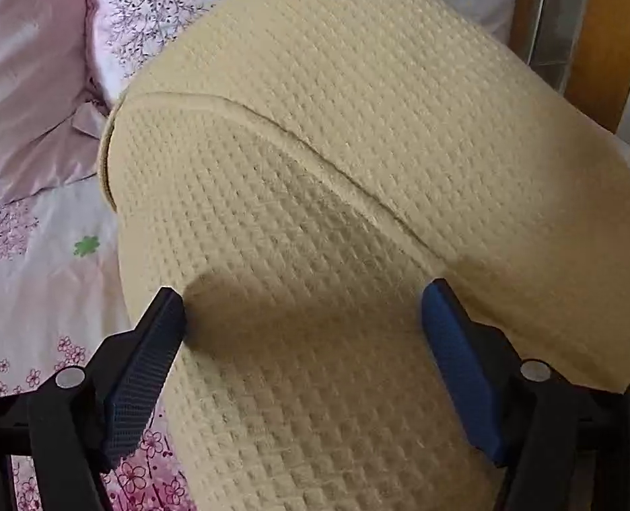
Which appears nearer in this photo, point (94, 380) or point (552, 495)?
point (552, 495)

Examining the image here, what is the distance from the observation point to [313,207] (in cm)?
12.3

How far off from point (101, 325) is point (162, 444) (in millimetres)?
98

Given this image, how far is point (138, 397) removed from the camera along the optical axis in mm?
79

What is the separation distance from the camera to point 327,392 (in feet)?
0.319

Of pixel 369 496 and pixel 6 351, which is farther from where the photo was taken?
pixel 6 351

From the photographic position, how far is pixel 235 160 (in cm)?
13.7

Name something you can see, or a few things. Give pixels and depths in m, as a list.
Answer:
- yellow waffle-knit garment [362, 233]: 0.119 m

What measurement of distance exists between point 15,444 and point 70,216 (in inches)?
12.10

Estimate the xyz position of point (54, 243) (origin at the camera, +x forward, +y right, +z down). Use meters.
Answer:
(0.292, -0.212, -0.002)

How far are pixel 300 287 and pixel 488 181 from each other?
0.224 ft

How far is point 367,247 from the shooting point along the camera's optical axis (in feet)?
0.386

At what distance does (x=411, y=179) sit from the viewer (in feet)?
0.406

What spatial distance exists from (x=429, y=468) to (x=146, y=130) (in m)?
0.165

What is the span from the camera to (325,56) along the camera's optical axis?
137 mm

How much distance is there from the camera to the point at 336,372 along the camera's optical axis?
10.1 cm

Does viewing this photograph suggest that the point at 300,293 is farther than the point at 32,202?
No

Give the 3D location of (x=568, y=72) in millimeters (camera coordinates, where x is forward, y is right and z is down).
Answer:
(1343, 1053, -700)
